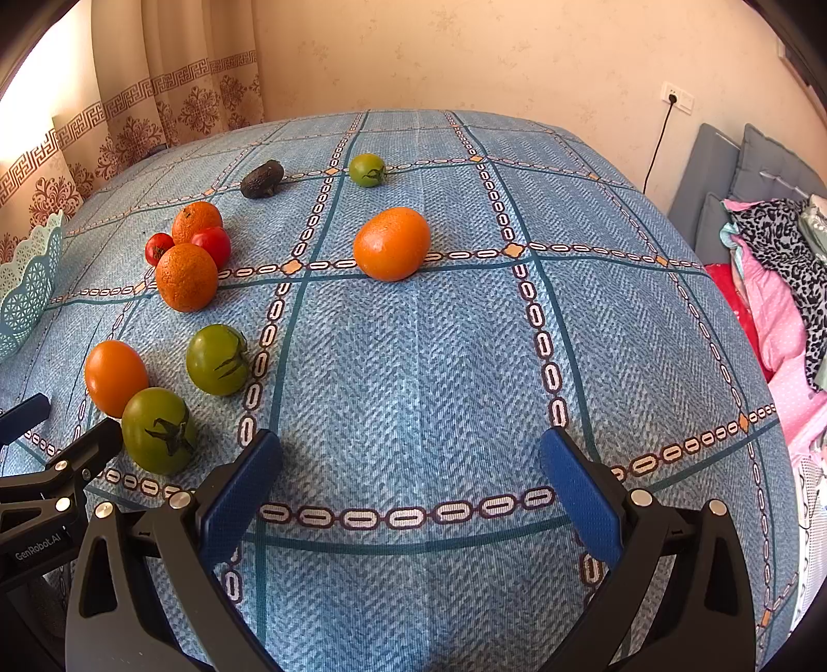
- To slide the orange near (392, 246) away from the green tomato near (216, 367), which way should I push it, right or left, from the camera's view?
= right
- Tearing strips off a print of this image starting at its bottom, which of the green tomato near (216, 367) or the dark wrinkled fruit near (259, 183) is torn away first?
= the green tomato
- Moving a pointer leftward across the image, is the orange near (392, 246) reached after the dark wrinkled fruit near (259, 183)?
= no
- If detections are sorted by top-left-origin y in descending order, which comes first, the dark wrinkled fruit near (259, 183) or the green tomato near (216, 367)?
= the green tomato
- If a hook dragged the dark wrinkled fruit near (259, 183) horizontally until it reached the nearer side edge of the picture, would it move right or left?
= left
